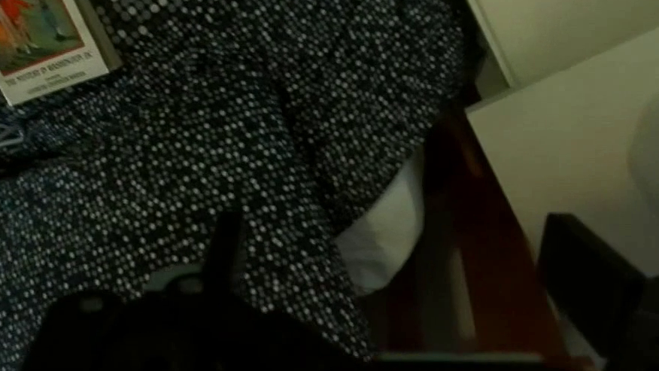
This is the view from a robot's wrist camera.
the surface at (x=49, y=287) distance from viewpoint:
46.7 cm
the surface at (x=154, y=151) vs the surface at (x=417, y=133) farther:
The surface at (x=417, y=133)
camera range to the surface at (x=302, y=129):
53.6 cm
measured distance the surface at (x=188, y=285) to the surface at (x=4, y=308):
46.4 cm
